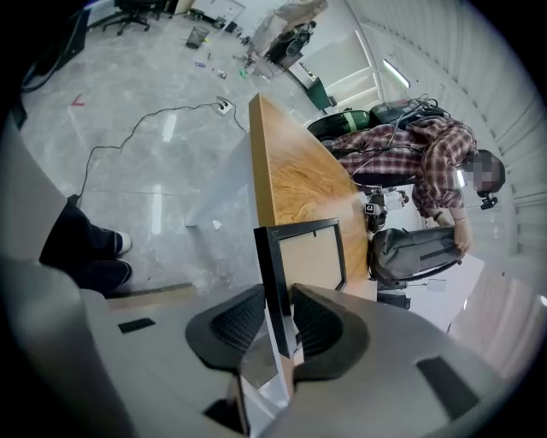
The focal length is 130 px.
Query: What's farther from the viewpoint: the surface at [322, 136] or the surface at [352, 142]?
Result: the surface at [322, 136]
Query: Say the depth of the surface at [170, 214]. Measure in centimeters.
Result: about 61.5 cm
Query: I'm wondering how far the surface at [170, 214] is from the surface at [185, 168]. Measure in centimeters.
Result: about 31.0 cm
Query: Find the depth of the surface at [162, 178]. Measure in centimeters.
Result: about 59.6 cm
